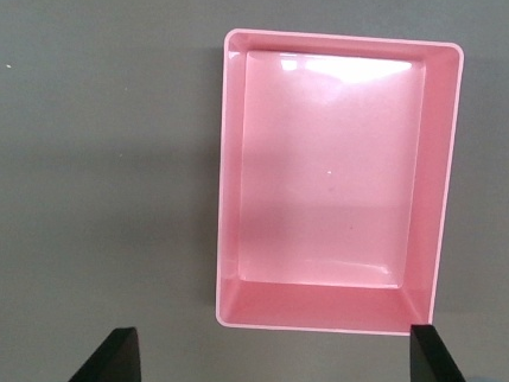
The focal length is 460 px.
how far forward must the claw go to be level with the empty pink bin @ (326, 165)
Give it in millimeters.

around 418 millimeters

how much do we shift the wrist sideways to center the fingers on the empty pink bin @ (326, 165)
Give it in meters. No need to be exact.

0.04 meters to the right

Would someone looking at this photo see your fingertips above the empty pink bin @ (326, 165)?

no

